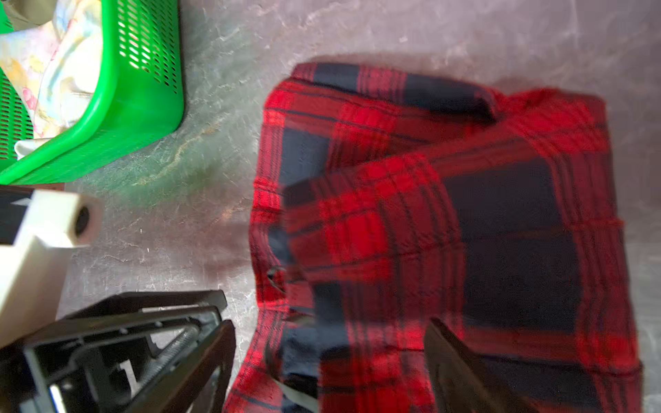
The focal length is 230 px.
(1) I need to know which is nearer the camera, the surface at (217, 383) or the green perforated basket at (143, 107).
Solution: The surface at (217, 383)
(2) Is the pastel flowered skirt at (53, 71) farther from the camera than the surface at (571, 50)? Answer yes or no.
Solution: Yes
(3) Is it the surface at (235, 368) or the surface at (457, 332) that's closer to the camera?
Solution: The surface at (457, 332)
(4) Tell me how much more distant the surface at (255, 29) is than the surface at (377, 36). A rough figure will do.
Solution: 0.06 meters
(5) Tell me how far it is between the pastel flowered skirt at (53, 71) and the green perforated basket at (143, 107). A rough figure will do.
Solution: 0.14 meters
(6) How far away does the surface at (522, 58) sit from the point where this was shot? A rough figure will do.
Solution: 0.16 meters
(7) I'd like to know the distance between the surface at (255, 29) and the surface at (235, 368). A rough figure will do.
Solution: 0.34 meters
